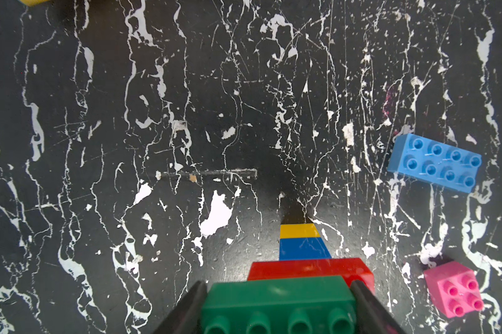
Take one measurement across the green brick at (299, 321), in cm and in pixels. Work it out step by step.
Physical size ≈ 6.0 cm
Endpoints: (201, 324), (355, 320)
Apparent size = sqrt((355 - 201)^2 + (324 - 320)^2) = 154 px
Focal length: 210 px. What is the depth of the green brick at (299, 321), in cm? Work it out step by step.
Depth = focal length * physical size / apparent size = 210 * 6.0 / 154 = 8.2 cm
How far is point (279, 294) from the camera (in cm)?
8.8
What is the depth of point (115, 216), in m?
0.200
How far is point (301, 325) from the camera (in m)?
0.083
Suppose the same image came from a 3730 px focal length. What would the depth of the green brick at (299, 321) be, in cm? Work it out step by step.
Depth = focal length * physical size / apparent size = 3730 * 6.0 / 154 = 145.3 cm
